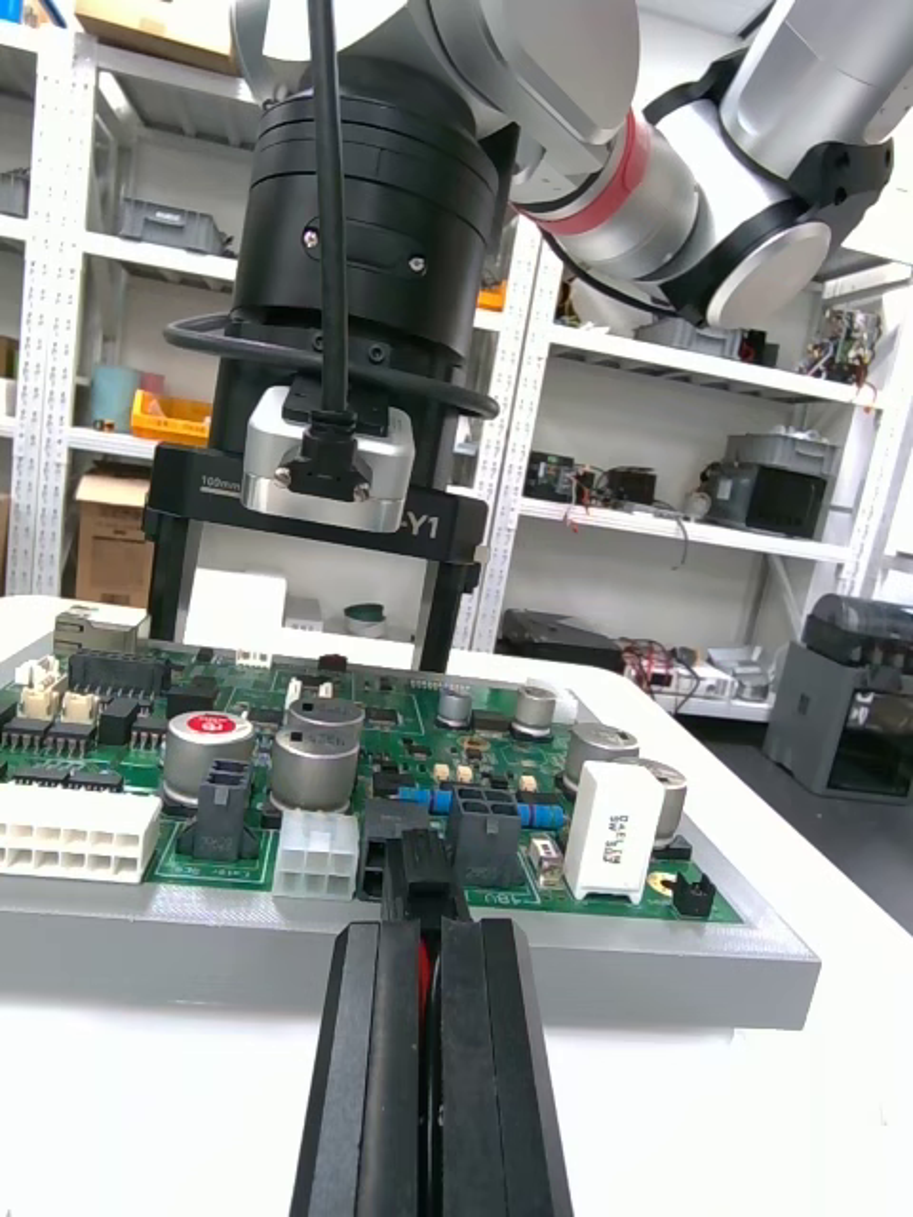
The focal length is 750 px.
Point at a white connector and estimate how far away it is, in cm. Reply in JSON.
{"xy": [316, 877], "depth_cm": 13.8}
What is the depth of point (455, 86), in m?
0.261
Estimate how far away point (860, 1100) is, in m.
0.313
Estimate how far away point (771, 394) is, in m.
2.886
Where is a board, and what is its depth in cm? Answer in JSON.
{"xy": [476, 761], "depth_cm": 21.7}
